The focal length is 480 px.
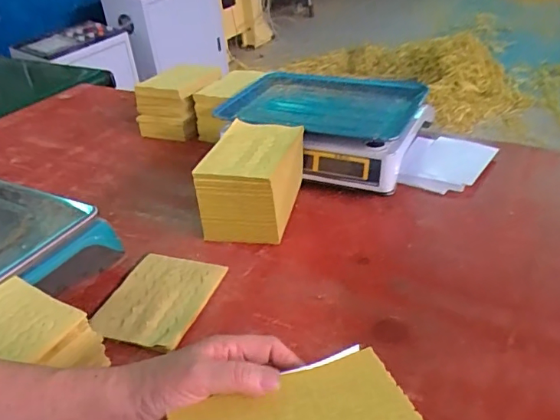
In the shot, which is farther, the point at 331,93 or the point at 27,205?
the point at 331,93

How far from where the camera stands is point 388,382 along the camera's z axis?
1.143 ft

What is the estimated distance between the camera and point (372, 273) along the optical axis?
629mm

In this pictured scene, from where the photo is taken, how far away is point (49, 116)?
3.830 ft

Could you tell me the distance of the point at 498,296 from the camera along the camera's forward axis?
57.0cm

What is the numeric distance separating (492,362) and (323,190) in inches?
14.87

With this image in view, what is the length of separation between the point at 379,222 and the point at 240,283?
23.4 cm

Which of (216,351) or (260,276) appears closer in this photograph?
(216,351)

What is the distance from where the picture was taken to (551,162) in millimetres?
847

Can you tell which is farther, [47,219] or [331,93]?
[331,93]

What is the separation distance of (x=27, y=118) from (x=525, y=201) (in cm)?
108.5

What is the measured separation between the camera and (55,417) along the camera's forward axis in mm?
339

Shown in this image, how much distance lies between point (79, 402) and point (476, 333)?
40.5 centimetres

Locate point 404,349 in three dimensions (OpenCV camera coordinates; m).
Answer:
(0.136, 0.153, 0.530)

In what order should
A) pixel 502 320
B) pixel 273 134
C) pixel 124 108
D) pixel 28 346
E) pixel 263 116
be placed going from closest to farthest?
pixel 28 346
pixel 502 320
pixel 273 134
pixel 263 116
pixel 124 108

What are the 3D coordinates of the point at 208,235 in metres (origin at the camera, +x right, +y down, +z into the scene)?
(-0.105, 0.038, 0.708)

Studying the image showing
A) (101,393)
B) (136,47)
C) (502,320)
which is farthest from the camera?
(136,47)

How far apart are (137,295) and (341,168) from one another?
36.9 cm

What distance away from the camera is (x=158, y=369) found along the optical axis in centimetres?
35.1

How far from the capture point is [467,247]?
652 mm

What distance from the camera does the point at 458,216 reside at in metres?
0.721

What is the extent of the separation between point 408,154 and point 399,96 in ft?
0.347

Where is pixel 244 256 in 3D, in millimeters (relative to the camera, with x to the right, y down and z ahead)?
(-49, 65, 675)
